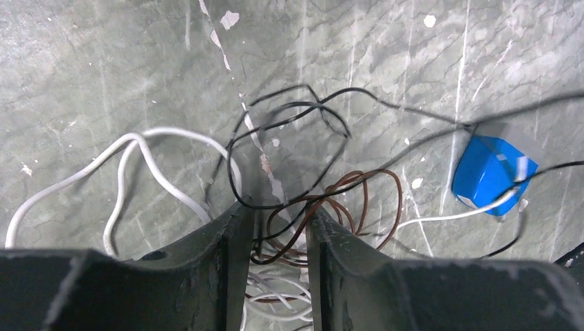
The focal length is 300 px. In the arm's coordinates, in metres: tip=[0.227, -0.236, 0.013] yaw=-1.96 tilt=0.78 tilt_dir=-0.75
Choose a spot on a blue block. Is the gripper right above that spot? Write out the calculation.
Blue block: pixel (485, 172)
Where the gripper would land: (274, 197)
Error right in the image ≈ 0.125 m
Error up in the image ≈ 0.010 m
Image right, in the arm's axes = (cos(yaw), sin(yaw)) = (cos(-1.96), sin(-1.96)) = (-0.379, -0.925)
Image up, in the arm's axes = (-sin(yaw), cos(yaw)) = (0.925, -0.379)
Move = error right × image right + error up × image up = 0.125 × (-0.379, -0.925) + 0.010 × (0.925, -0.379) = (-0.038, -0.119) m
New position = tip + move = (0.227, -0.236) + (-0.038, -0.119) = (0.189, -0.355) m
Distance to move = √((-0.038)² + (-0.119)²) = 0.125 m
Lined up (within 0.02 m)? 0.125 ≥ 0.02, so no
